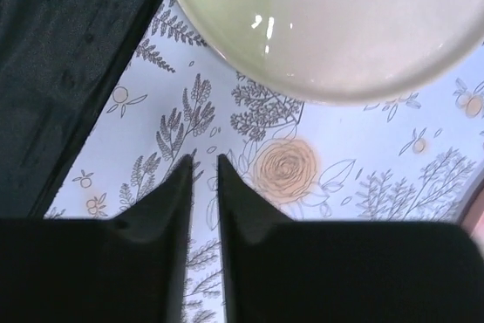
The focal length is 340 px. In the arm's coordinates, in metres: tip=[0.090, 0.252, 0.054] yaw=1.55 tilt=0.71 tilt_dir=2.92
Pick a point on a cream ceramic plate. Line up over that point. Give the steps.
Cream ceramic plate: at (338, 3)
Going straight down, the gripper lands at: (192, 138)
Error right in the picture ~ 0.080 m
Error up in the picture ~ 0.074 m
Picture right, in the arm's axes = (cos(yaw), sin(yaw)) = (cos(1.55), sin(1.55)) = (0.021, 1.000)
Picture up, in the arm's axes = (-sin(yaw), cos(yaw)) = (-1.000, 0.021)
Move = error right * picture right + error up * picture up = 0.080 * (0.021, 1.000) + 0.074 * (-1.000, 0.021) = (-0.072, 0.082) m
New position = tip + move = (0.090, 0.252) + (-0.072, 0.082) = (0.018, 0.334) m
Distance to move = sqrt((-0.072)**2 + 0.082**2) = 0.109 m
Lined up before moving (within 0.02 m)? 0.109 >= 0.02, so no
